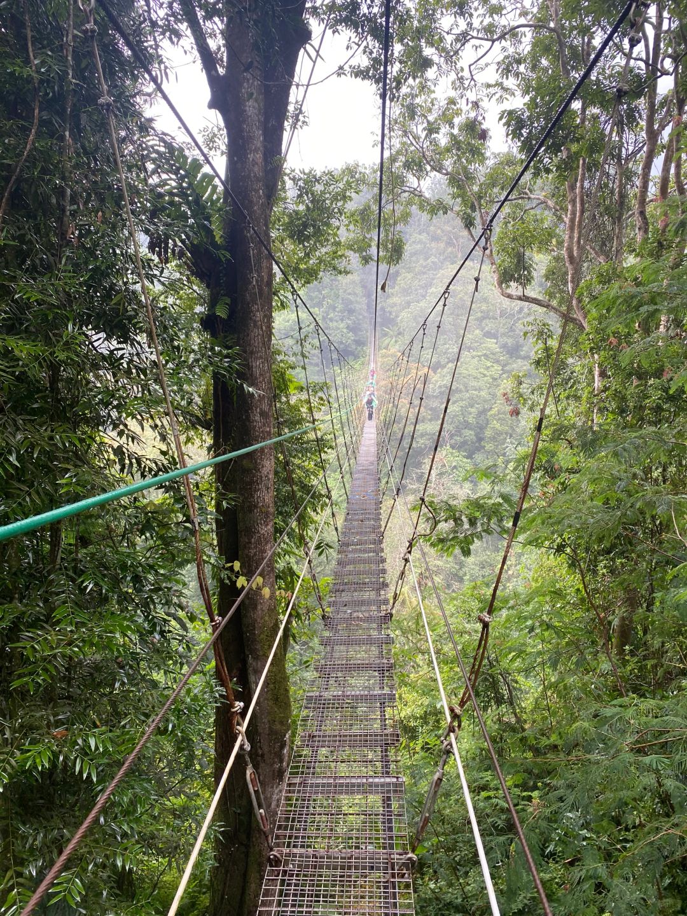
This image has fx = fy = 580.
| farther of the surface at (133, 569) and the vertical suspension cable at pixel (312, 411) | the vertical suspension cable at pixel (312, 411) |
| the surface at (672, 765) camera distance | 2.21 meters |
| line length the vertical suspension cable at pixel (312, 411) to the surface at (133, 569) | 2.85 meters |
